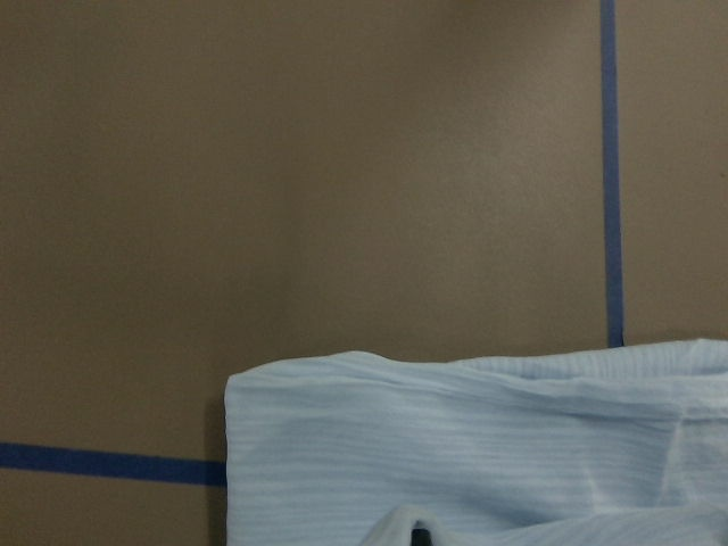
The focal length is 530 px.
**Quick one: depth of the spot at (567, 479)?**
10 inches.

**From the camera, how far is the spot at (585, 209)?**
11 inches.

**How much distance separates the camera from the spot at (584, 254)?**
11 inches.

